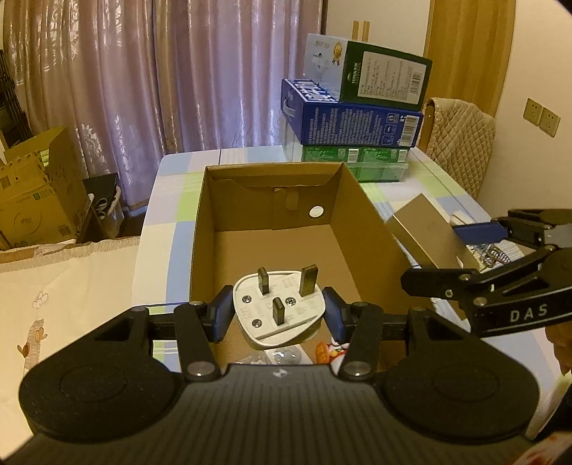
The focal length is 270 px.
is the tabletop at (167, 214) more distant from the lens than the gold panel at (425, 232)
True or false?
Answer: True
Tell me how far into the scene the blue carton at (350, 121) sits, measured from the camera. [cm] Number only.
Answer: 48.5
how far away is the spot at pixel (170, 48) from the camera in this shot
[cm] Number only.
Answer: 101.2
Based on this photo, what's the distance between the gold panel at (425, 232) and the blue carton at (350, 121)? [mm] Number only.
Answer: 374
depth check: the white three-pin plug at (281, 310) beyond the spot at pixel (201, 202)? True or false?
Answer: False
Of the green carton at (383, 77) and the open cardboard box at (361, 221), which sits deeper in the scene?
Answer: green carton
